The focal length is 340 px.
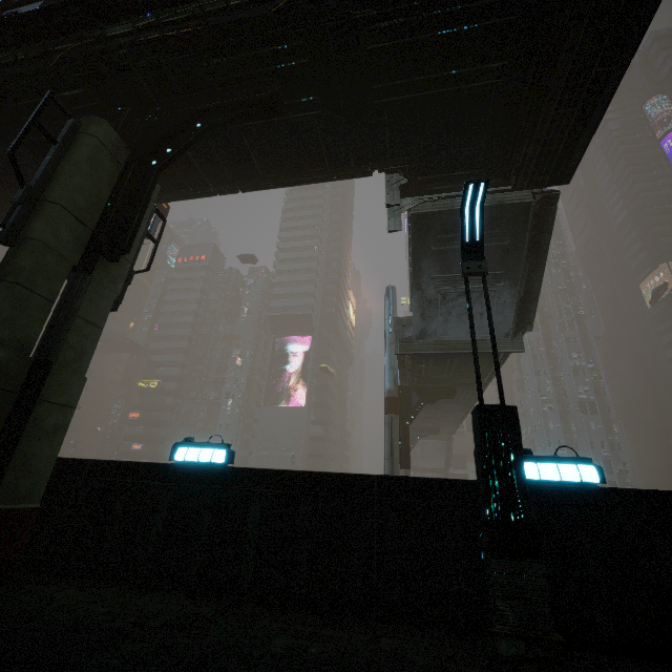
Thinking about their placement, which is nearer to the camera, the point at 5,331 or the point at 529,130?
the point at 5,331

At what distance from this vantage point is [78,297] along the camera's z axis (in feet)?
22.4

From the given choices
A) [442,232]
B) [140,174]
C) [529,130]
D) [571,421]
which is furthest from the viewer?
[571,421]

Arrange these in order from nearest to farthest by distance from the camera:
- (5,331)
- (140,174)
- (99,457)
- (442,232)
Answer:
(5,331) < (140,174) < (442,232) < (99,457)

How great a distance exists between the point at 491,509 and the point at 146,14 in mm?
12670

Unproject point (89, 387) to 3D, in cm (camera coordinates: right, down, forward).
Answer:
(-5656, 1194, 7719)

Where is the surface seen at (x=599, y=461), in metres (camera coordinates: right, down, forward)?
(40.58, 19.36, 51.84)

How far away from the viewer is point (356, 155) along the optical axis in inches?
407

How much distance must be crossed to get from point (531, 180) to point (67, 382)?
12.9 meters

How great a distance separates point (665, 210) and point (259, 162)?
301 feet

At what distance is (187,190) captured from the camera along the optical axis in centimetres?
1203

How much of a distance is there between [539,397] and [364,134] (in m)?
60.1

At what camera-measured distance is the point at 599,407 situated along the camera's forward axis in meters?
54.7

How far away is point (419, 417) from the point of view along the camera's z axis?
30.1 meters

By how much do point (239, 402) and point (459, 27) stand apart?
65818 millimetres

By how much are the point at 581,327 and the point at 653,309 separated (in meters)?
19.6

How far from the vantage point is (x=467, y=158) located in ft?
33.4

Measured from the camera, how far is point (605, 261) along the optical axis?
78.1m

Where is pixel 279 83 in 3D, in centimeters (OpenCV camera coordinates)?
(-144, -646, 860)

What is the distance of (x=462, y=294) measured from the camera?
14125 millimetres

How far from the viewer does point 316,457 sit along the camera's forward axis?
60906 millimetres

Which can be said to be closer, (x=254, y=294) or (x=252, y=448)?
(x=252, y=448)

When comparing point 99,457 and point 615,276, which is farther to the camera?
point 615,276
